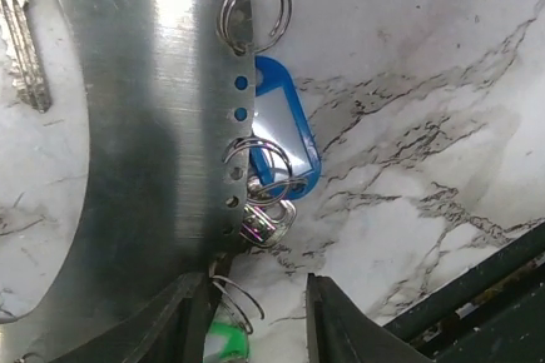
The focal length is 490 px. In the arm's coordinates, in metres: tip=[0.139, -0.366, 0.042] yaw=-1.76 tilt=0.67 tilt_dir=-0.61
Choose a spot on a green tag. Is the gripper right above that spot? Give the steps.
Green tag: pixel (227, 348)
Going straight down, the gripper lands at: (236, 258)
Offset right in the image ≈ -0.004 m
Offset up in the image ≈ -0.035 m
Image right, in the arm's axes = (cos(yaw), sin(yaw)) = (cos(-1.76), sin(-1.76)) = (-0.188, -0.982)
Image up, in the arm's axes = (-sin(yaw), cos(yaw)) = (0.982, -0.188)
Move = offset right × image right + offset up × image up = -0.004 × (-0.188, -0.982) + (-0.035) × (0.982, -0.188) = (-0.034, 0.011) m
New position = tip + move = (0.139, -0.366) + (-0.034, 0.011) = (0.105, -0.355) m
Distance to move = √((-0.034)² + 0.011²) = 0.036 m
Lined up (within 0.02 m)? 0.036 ≥ 0.02, so no
